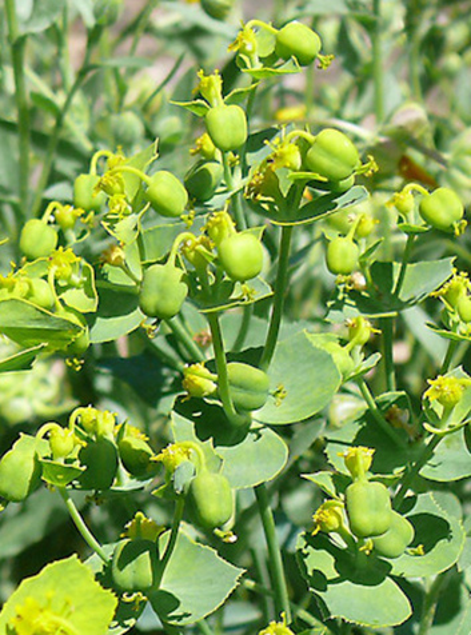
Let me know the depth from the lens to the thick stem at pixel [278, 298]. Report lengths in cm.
Approx. 13.8 centimetres.
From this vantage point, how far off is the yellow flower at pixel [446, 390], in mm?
Approx. 135 millimetres.
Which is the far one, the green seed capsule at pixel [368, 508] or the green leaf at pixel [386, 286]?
The green leaf.
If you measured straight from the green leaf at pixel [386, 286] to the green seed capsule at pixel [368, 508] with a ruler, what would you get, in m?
Approx. 0.032 metres.
